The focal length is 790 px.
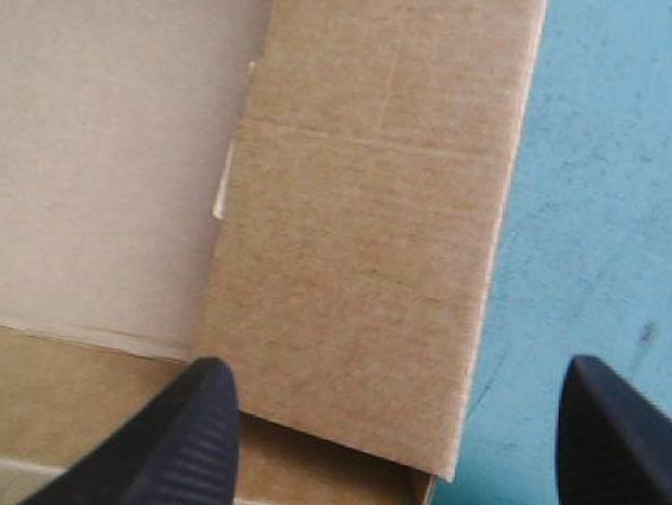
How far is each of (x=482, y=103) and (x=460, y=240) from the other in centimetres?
4.2

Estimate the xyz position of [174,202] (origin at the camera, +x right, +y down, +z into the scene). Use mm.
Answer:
(-67, -21, 333)

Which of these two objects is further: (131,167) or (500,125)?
(131,167)

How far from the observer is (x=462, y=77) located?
236 millimetres

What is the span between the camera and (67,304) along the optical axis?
1.075 feet

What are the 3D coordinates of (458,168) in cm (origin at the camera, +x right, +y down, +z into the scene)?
(3.7, -2.5, 23.4)

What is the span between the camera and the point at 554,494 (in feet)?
1.081

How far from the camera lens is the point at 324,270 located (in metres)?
0.251

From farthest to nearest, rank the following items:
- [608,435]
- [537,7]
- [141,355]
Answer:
[141,355] → [537,7] → [608,435]

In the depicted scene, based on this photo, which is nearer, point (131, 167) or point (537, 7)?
point (537, 7)

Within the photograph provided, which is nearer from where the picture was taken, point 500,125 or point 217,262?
point 500,125

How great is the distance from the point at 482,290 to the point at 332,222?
0.054m

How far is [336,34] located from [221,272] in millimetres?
89

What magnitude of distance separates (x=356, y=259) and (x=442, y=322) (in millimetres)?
34

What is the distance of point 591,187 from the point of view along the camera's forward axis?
1.112ft

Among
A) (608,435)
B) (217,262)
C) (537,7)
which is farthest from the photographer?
(217,262)

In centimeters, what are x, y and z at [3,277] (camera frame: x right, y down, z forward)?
(-13.2, 0.9, 32.8)

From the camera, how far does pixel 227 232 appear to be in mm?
270

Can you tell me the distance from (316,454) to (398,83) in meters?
0.122

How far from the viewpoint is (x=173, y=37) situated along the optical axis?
13.32 inches

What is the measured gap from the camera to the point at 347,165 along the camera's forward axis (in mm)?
251

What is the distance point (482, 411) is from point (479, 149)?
0.140 metres

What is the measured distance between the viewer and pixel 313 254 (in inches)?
9.98
